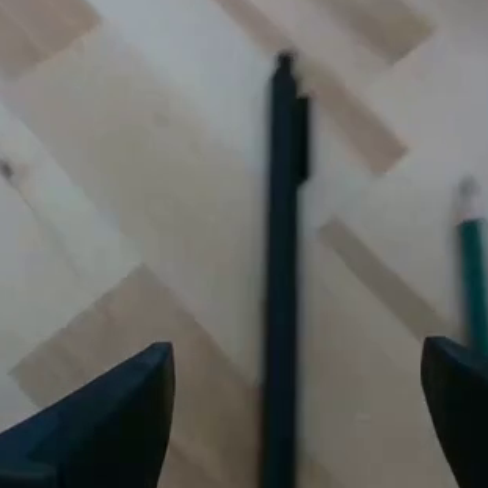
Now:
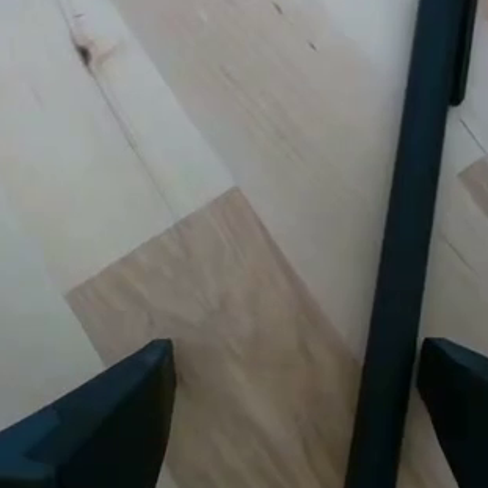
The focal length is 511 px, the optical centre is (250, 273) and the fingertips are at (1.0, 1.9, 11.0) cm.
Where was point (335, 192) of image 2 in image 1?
[222, 257]
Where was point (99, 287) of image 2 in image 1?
[41, 357]
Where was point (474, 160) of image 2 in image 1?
[327, 219]
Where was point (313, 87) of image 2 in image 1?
[197, 178]
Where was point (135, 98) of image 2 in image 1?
[52, 200]
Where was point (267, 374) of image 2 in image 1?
[185, 404]
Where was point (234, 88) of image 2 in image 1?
[134, 185]
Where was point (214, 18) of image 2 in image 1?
[113, 131]
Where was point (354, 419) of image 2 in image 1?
[259, 430]
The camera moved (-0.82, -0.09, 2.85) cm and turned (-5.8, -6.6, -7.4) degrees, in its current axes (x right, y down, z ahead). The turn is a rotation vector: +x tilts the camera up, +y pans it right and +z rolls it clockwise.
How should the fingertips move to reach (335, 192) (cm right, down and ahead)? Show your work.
Same point in image 1: (222, 257)
Lens distortion: small
Corrected for the turn = (222, 257) rotated by (5.8, 6.6, 7.4) degrees = (287, 205)
Parallax in x = 287 - 335 = -48 px
Pixels from centre = 287 - 250 = 37 px
Depth = (focal length * move right - pixels from centre * move ahead) / parallax = (511 * (-0.82) - 37 * 2.85) / (-48) = (-419.02 - 105.45) / (-48) = -524.47 / (-48) = 10.9 cm
Right of the camera = (x - centre x) * depth / focal length = (335 - 250) * 10.9 / 511 = 1.8 cm
Down from the camera = (y - centre y) * depth / focal length = (192 - 273) * 10.9 / 511 = -1.7 cm
From the fingertips = (right, down, depth) - fingertips = (1.8, -1.7, 10.9) - (1.0, 1.9, 11.0) = (0.8, -3.6, -0.1) cm
If I closed now, would that point be between the fingertips? no
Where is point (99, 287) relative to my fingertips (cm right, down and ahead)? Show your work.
Same point in image 1: (41, 357)
Lens distortion: small
Corrected for the turn = (41, 357) rotated by (5.8, 6.6, 7.4) degrees = (103, 280)
Parallax in y = 280 - 287 = -7 px, too small to triangulate
Estimated depth ~ 10.6 cm
Right of the camera = (x - centre x) * depth / focal length = (99 - 250) * 10.6 / 511 = -3.1 cm
Down from the camera = (y - centre y) * depth / focal length = (287 - 273) * 10.6 / 511 = 0.3 cm
From the fingertips = (right, down, depth) - fingertips = (-3.1, 0.3, 10.6) - (1.0, 1.9, 11.0) = (-4.1, -1.6, -0.4) cm
If I closed now, would that point be between the fingertips? maybe
